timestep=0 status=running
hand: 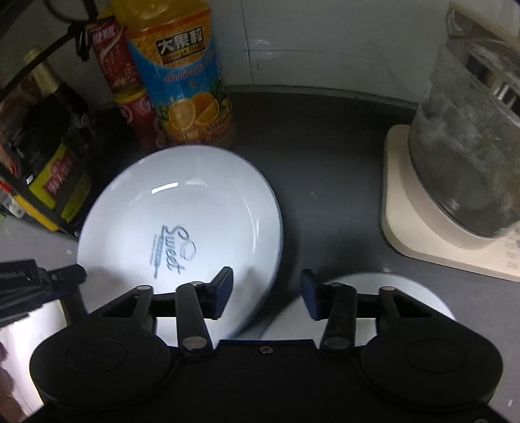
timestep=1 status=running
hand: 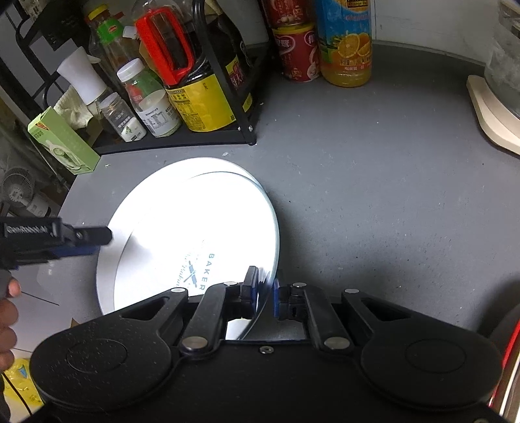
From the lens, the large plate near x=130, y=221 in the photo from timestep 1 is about two hundred twenty-three millimetres away.
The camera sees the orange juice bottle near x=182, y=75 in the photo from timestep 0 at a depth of one hundred sixty-eight millimetres.
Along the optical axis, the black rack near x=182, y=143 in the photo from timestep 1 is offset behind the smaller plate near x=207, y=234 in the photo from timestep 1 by one hundred nineteen millimetres.
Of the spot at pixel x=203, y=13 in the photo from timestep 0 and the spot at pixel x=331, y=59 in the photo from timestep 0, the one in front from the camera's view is the spot at pixel x=203, y=13 in the photo from timestep 0.
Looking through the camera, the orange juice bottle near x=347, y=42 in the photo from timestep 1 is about two hundred thirty-nine millimetres away.
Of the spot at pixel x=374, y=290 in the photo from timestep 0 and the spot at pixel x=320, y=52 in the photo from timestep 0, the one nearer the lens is the spot at pixel x=374, y=290 in the photo from timestep 0.
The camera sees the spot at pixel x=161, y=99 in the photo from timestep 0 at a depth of one hundred eighty-seven millimetres.
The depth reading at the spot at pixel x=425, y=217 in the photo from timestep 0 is one hundred eighty millimetres.
